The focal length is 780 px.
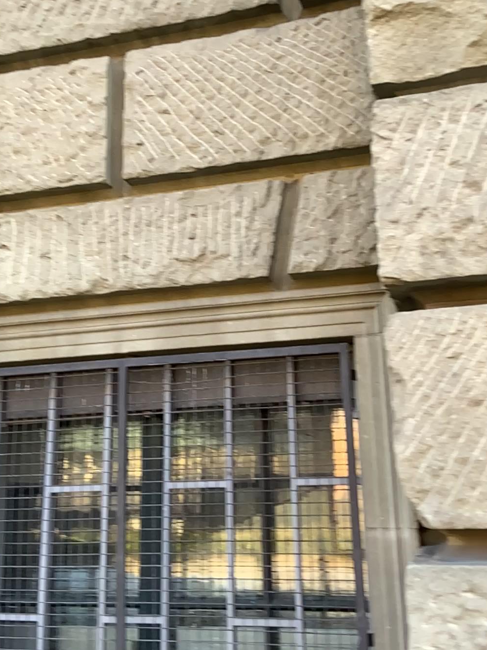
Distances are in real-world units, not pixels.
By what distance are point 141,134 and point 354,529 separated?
4.32 feet

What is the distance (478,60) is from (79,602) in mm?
1846

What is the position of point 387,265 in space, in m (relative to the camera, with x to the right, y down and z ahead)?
(0.31, -0.13, 1.68)

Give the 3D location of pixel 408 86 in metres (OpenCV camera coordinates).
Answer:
(0.39, -0.56, 1.80)

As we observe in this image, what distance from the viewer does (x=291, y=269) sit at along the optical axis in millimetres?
2184

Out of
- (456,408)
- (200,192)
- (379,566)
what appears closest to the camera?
(456,408)

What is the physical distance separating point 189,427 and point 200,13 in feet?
4.23

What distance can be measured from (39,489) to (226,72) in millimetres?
1389

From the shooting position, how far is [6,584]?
7.84ft

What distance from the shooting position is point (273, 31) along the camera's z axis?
2318 mm

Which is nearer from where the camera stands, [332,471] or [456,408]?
[456,408]

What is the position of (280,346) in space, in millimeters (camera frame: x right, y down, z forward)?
(109, 62, 2259)

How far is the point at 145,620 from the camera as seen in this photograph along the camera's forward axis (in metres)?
2.26

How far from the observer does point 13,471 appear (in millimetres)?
2446

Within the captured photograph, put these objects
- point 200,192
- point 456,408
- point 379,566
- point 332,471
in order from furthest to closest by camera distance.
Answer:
point 200,192 → point 332,471 → point 379,566 → point 456,408

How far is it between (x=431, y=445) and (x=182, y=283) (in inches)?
37.5

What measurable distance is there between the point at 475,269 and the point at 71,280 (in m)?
1.24

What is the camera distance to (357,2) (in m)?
2.29

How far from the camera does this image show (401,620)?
170cm

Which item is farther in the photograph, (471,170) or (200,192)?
(200,192)

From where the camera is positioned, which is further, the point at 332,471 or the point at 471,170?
the point at 332,471

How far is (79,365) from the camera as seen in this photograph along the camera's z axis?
2418 mm

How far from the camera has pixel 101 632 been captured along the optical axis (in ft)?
7.36
